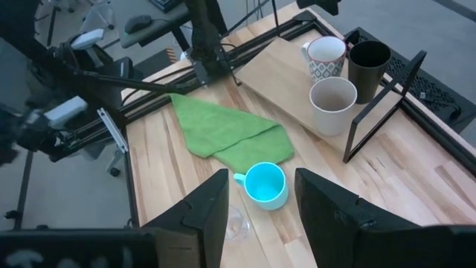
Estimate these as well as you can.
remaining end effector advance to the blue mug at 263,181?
Approx. 381 millimetres.
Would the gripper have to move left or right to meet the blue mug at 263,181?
Right, I think.
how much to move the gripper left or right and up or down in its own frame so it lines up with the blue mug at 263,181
It's 45 millimetres to the right and 235 millimetres down in the gripper's frame.
